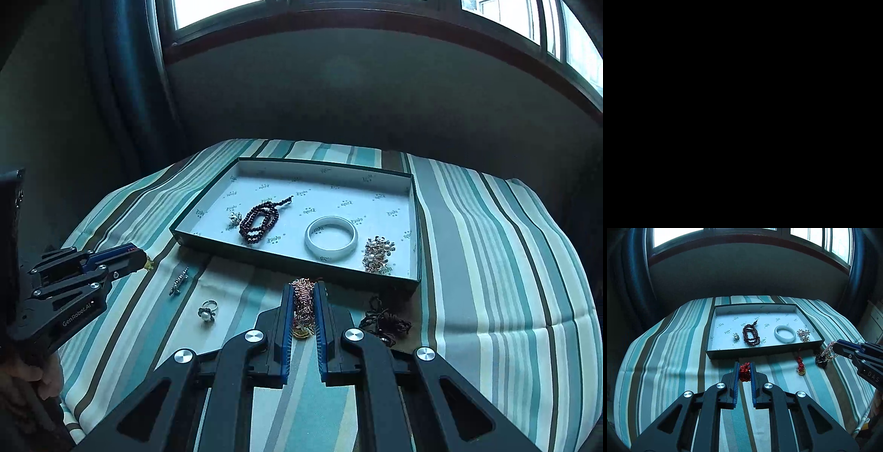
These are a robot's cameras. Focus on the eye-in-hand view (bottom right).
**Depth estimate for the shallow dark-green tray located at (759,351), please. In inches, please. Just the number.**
9.5

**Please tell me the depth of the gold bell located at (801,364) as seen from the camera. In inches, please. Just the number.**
8.9

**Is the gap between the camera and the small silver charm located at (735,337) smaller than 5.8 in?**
no

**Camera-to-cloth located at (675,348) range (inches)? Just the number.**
10.6

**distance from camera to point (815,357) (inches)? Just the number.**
9.9

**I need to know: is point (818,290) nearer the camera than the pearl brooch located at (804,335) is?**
no

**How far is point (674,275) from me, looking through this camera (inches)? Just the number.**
21.2

